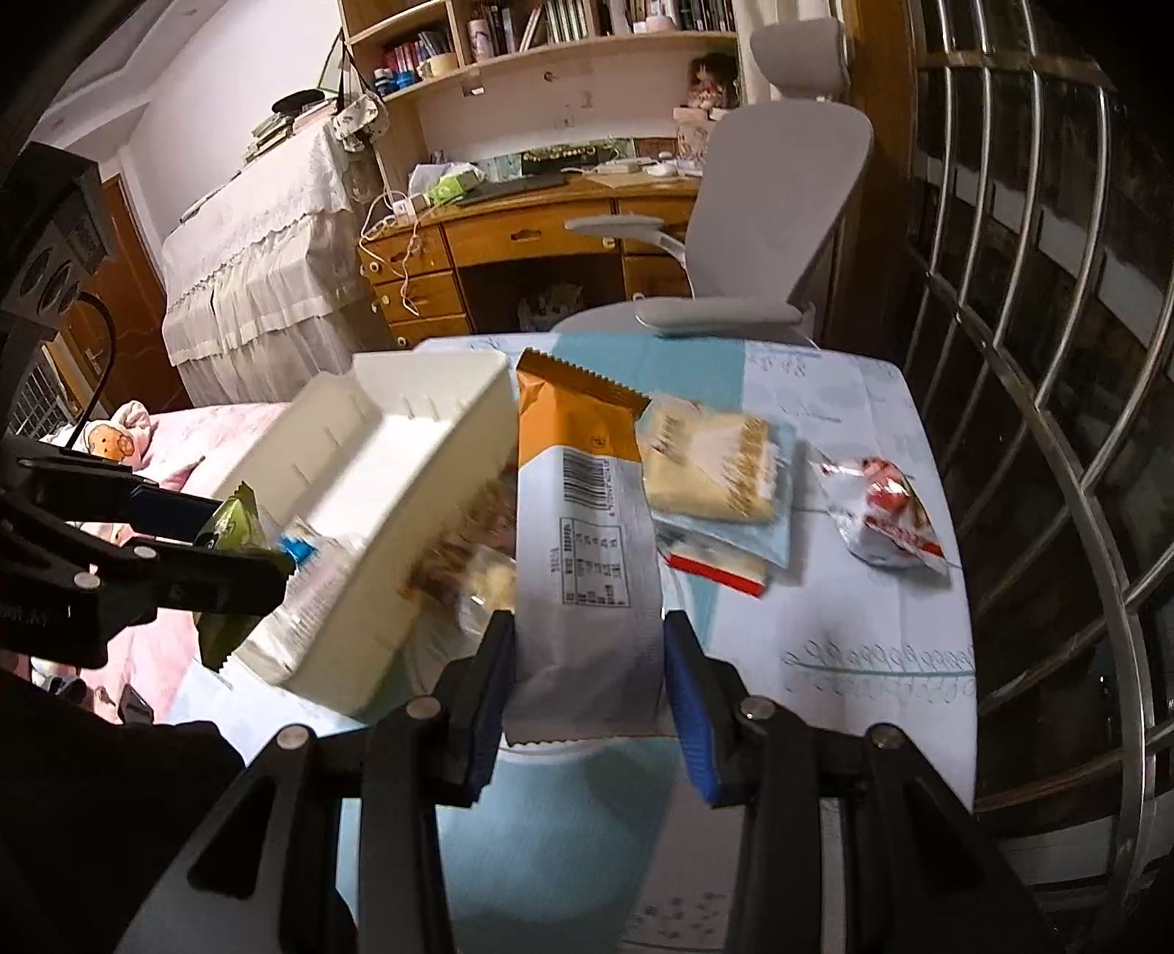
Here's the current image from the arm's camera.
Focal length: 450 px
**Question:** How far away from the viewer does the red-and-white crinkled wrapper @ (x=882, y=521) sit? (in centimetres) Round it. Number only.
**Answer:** 24

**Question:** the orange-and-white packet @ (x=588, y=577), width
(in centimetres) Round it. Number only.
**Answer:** 4

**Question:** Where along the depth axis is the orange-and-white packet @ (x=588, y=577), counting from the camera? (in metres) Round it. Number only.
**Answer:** 0.11

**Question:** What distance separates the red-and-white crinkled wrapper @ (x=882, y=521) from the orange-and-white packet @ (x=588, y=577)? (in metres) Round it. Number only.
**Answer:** 0.22

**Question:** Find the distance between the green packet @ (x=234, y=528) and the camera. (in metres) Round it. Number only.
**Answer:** 0.11

